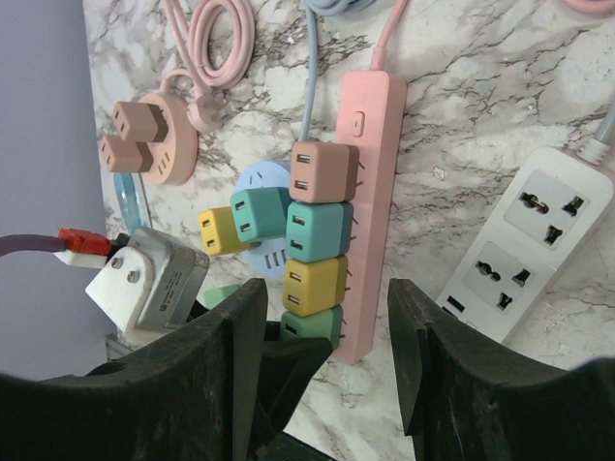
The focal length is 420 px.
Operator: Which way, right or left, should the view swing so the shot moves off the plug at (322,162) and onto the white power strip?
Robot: right
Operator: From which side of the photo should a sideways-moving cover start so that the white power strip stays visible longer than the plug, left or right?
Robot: left
